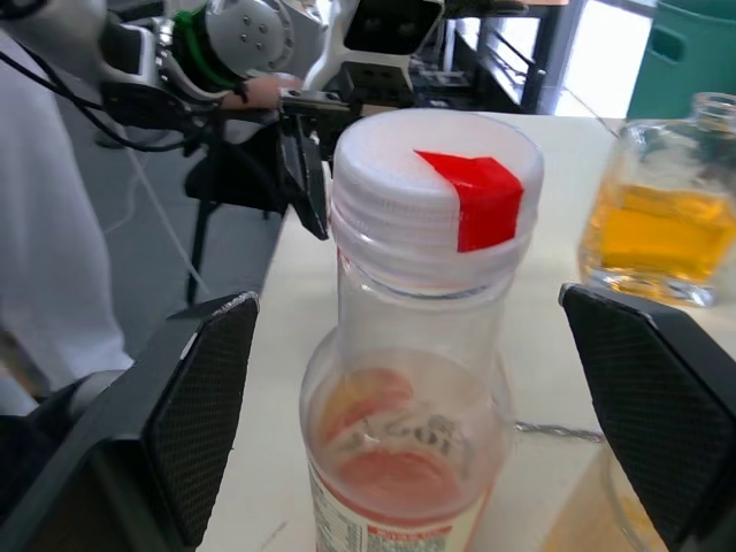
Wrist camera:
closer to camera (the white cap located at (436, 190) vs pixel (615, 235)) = white cap located at (436, 190)
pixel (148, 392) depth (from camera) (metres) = 0.06
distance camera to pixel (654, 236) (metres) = 0.31
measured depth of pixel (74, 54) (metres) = 0.29
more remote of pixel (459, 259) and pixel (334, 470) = pixel (334, 470)
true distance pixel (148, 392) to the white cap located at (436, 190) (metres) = 0.05
